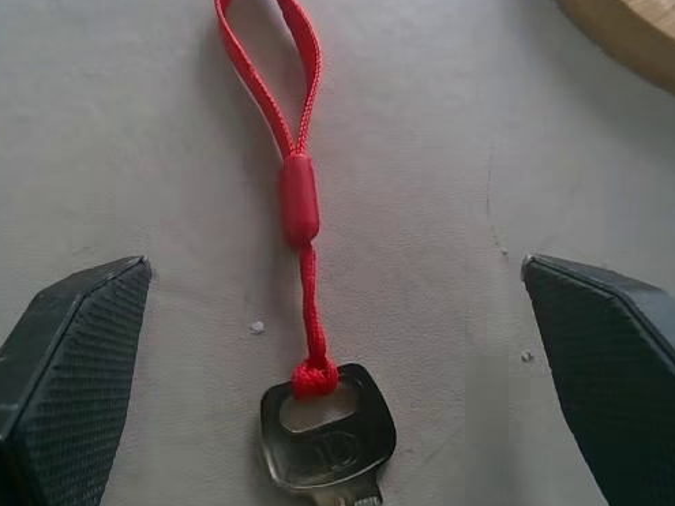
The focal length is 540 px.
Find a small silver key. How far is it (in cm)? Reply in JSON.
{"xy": [327, 464], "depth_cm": 9.7}
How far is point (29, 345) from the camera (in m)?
0.07
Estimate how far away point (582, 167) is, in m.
0.12
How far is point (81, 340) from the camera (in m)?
0.07
